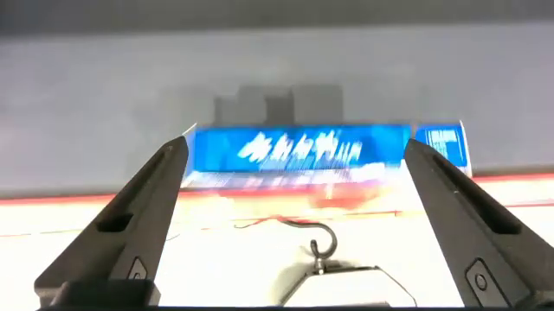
[INFO] depth to point (29,149): 22 centimetres.
[INFO] point (230,215) observed depth: 24 centimetres.
[INFO] point (97,59) depth from viewpoint: 24 centimetres.
[INFO] point (490,28) depth estimate: 26 centimetres.
[INFO] lens-to-point (118,158) distance: 22 centimetres.
[INFO] dist point (490,28) to point (29,149): 41 centimetres.
